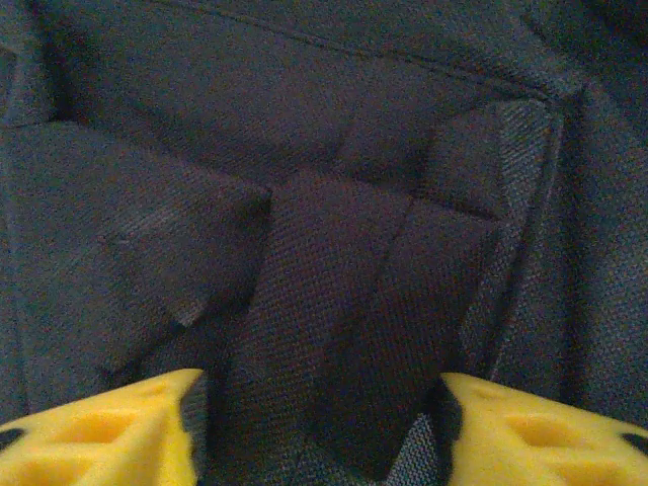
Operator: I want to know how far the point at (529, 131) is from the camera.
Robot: Approx. 9.0 centimeters.
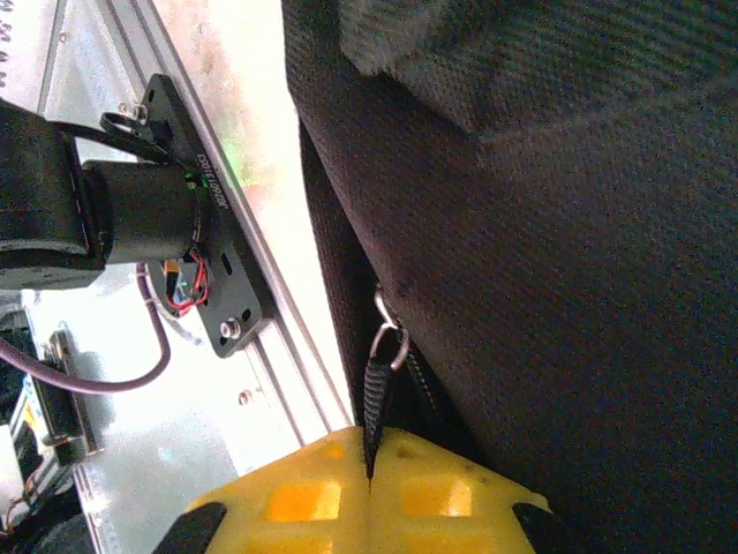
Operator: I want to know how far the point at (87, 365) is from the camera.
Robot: Approx. 53.4 centimeters.
